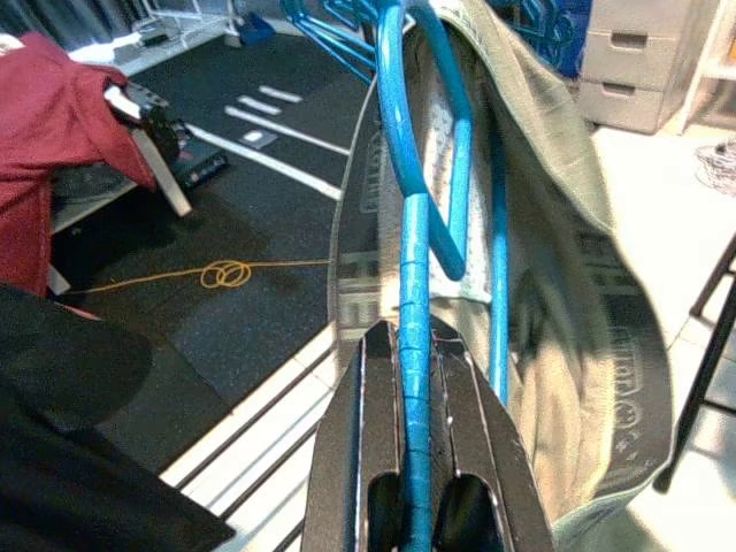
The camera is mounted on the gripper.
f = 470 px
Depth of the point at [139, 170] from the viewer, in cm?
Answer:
I'd estimate 123.2 centimetres.
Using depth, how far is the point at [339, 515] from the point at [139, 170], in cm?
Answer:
Looks like 134.9 centimetres.
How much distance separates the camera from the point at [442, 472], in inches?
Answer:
Roughly 2.7 inches.
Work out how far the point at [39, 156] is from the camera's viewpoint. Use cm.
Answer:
Roughly 110.3 centimetres from the viewpoint.
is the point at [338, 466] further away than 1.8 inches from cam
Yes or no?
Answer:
Yes.
